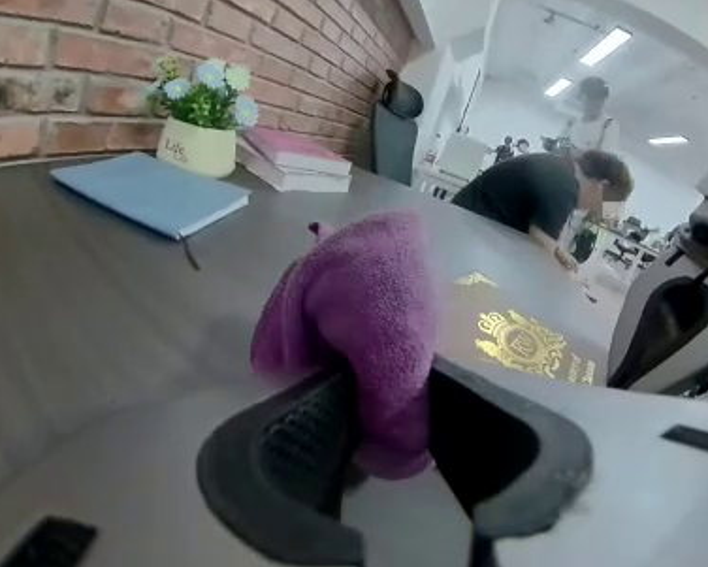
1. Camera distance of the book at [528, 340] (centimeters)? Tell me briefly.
Seen from the camera, the book at [528, 340] lies at a depth of 18.6 centimeters.
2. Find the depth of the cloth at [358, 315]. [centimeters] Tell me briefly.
Seen from the camera, the cloth at [358, 315] lies at a depth of 9.0 centimeters.
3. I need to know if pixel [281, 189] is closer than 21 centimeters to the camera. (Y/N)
N.
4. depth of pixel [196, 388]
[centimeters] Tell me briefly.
Measured from the camera, pixel [196, 388] is 14.8 centimeters away.
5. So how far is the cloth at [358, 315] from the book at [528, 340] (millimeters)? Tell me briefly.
The straight-line distance between the cloth at [358, 315] and the book at [528, 340] is 158 millimeters.
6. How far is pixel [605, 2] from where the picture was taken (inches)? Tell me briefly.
Looking through the camera, pixel [605, 2] is about 29.3 inches away.
